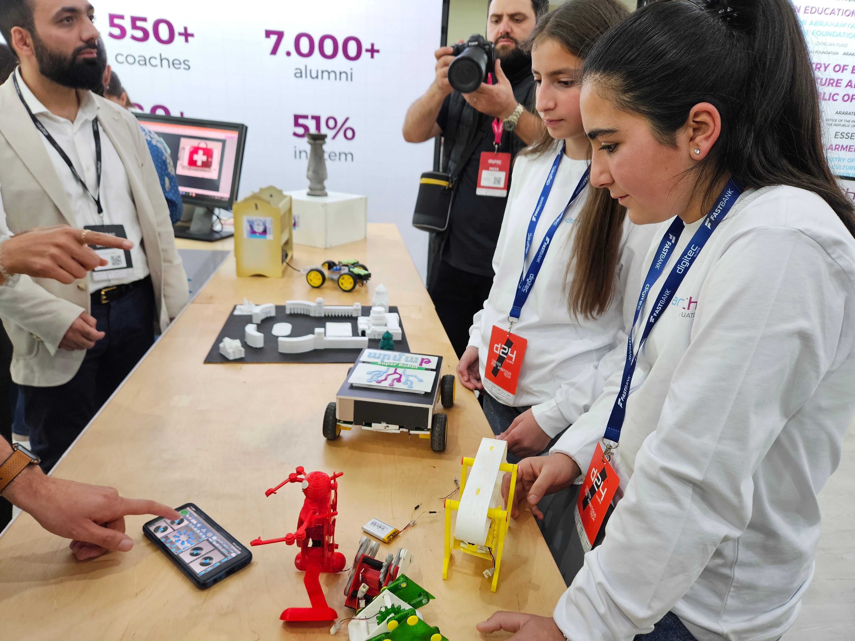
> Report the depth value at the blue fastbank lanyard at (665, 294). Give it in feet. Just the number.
2.9
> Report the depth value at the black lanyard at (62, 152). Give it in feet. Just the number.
5.0
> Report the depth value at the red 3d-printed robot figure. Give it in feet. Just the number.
2.9
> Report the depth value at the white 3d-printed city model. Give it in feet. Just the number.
4.9
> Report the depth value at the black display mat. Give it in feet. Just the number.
5.1
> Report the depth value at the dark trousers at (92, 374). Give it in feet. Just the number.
5.4
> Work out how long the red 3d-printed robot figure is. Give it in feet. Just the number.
0.6
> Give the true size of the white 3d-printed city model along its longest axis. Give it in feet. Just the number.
1.3
